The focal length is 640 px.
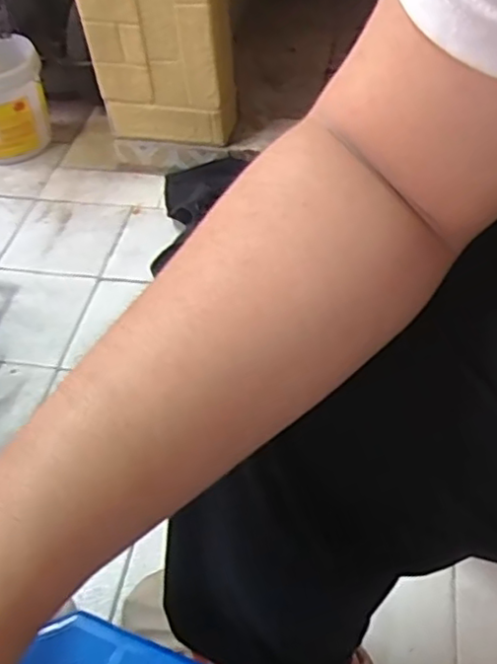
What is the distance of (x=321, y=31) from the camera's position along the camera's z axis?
1525 mm

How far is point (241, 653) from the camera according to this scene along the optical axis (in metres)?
0.592

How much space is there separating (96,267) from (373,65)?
999 millimetres

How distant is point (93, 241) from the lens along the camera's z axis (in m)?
1.233

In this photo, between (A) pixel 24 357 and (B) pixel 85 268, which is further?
(B) pixel 85 268

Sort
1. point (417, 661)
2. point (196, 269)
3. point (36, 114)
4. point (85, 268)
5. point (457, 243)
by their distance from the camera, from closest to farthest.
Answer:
point (196, 269) → point (457, 243) → point (417, 661) → point (85, 268) → point (36, 114)

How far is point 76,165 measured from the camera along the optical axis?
1.411 metres

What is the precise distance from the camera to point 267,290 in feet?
0.787

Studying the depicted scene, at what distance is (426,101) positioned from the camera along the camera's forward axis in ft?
0.742

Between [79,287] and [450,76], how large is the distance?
3.279 feet

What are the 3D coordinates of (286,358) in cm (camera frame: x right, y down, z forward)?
(1.4, 1.0, 24.1)

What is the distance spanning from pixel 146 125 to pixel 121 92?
8.0 cm

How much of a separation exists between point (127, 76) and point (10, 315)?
48.6 centimetres

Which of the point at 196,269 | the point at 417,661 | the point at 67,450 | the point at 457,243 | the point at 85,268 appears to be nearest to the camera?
the point at 67,450

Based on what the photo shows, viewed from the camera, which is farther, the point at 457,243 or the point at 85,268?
the point at 85,268

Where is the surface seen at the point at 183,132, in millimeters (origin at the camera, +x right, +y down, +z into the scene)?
(-128, -397, 1270)

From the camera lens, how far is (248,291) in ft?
0.788

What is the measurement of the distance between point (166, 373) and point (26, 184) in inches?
49.46

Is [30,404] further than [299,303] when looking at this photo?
Yes

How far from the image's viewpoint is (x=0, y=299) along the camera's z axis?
1.155m

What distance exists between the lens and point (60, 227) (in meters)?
1.268

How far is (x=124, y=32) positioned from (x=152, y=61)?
68 mm

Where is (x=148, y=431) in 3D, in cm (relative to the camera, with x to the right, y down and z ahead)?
(-3.5, 3.5, 23.0)
